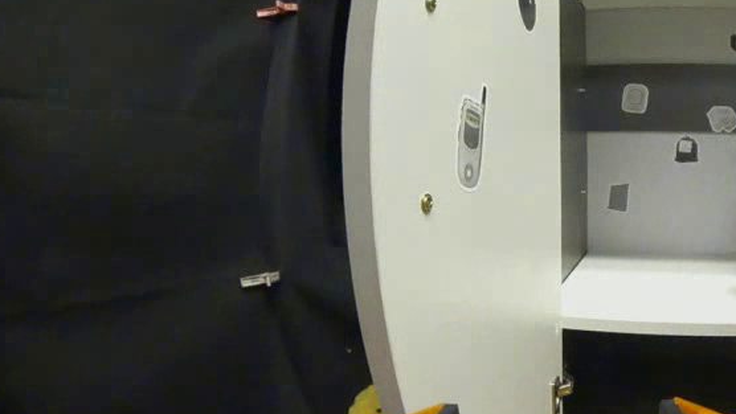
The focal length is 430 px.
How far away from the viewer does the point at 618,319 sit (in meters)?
0.317

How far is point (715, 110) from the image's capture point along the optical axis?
16.79 inches

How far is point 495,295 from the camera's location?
24.0cm

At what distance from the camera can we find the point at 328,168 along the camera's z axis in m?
0.961

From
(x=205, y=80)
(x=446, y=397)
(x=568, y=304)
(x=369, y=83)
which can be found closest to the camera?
(x=369, y=83)

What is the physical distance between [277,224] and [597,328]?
0.779m

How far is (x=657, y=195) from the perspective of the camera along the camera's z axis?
499 mm

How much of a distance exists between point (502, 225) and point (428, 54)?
12.6 centimetres

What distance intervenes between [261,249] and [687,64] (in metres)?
0.943

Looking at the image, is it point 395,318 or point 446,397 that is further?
point 446,397

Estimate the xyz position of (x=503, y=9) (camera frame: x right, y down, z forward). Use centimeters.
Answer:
(7.3, -14.2, 23.1)

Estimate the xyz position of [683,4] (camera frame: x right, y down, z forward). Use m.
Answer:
(0.410, -0.347, 0.414)

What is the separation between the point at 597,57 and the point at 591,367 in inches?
21.35

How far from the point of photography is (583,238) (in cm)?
53.3

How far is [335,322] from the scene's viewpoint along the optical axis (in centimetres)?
98.9

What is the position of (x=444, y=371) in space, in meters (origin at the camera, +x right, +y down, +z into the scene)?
(0.032, 0.092, 0.194)

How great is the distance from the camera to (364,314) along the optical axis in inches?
6.56

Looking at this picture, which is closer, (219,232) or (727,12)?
(727,12)

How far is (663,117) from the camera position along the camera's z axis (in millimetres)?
478

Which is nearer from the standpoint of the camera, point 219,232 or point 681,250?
point 681,250

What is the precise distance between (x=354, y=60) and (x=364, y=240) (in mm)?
76

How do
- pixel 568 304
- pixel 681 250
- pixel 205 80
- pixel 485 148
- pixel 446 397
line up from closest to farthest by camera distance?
1. pixel 446 397
2. pixel 485 148
3. pixel 568 304
4. pixel 681 250
5. pixel 205 80

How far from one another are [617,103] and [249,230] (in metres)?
0.803
